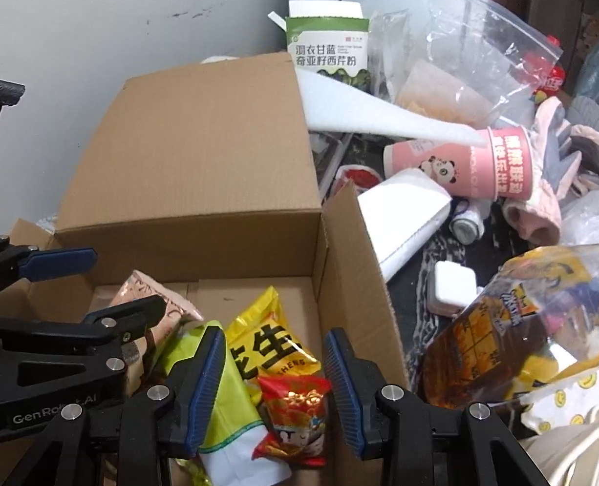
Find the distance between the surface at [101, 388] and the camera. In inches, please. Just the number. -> 3.1
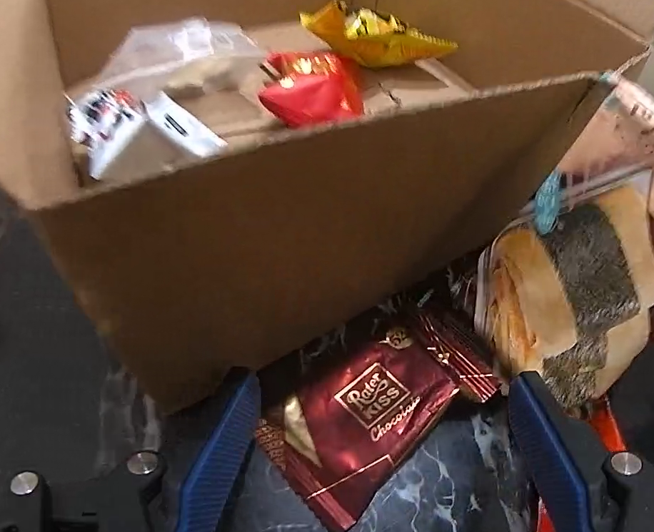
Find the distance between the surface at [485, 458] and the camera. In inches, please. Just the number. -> 4.7
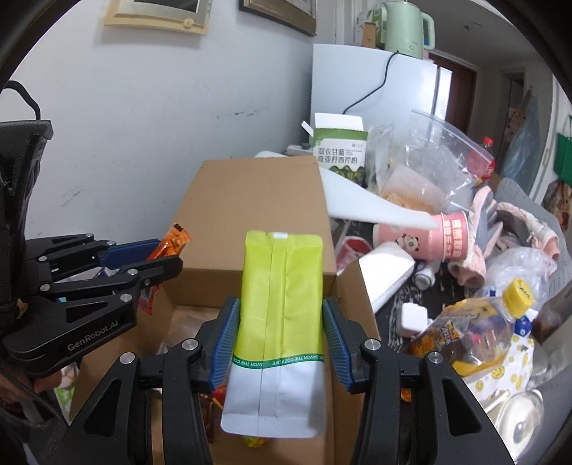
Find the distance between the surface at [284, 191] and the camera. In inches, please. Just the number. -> 13.2
